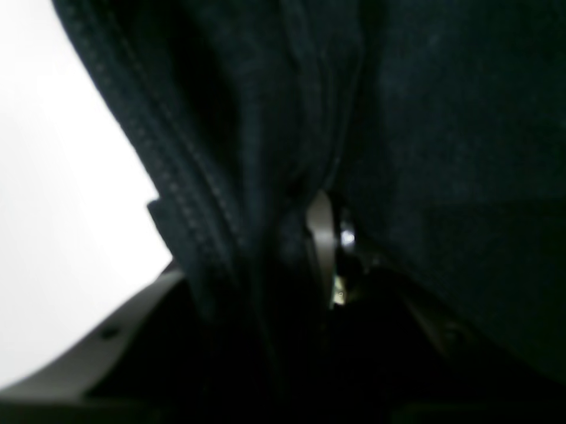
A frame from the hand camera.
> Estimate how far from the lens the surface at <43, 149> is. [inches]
5.0 inches.
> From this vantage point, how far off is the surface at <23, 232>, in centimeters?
13.5 centimeters.
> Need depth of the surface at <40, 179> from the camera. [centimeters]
13.0 centimeters.
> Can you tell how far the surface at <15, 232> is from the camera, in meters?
0.136 meters.
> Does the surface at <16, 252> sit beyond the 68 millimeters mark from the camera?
Yep.
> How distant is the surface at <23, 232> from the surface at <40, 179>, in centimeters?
2.6 centimeters.
